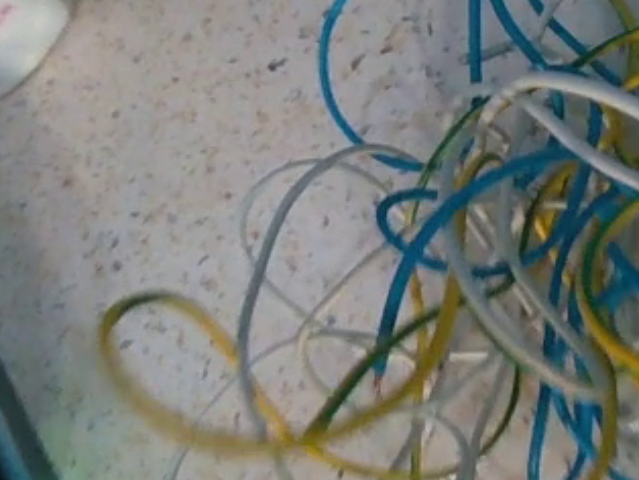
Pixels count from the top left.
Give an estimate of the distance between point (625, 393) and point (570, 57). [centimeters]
approx 6.8 centimeters
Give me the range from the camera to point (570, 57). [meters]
Depth: 0.157 meters.
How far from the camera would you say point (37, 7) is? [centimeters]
It's about 26.1 centimeters away.
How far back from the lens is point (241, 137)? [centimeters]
Looks like 21.5 centimeters.
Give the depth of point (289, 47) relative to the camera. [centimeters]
Roughly 20.8 centimeters.
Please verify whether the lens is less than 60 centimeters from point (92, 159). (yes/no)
yes
